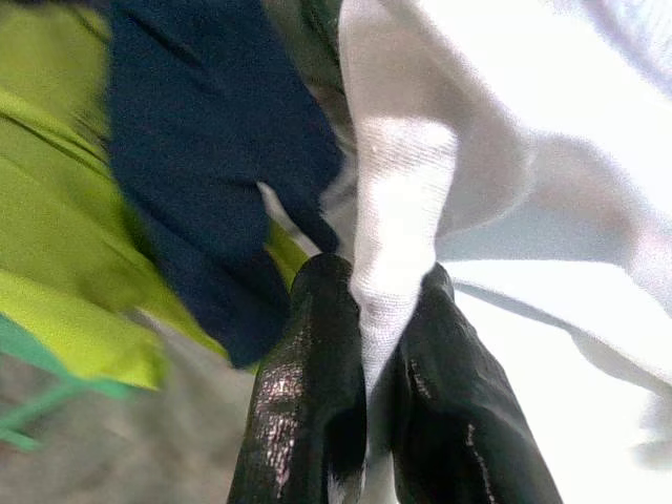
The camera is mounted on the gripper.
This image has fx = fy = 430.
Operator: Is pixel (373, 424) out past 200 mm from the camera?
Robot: No.
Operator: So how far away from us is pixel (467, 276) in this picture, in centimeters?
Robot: Approx. 10.2 cm.
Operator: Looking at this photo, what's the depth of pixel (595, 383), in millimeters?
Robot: Approx. 112 mm.
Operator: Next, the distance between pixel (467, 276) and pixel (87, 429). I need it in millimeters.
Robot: Approx. 1119 mm.
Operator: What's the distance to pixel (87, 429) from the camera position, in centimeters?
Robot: Approx. 95.9 cm.
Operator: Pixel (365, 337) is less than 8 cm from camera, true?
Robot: Yes.
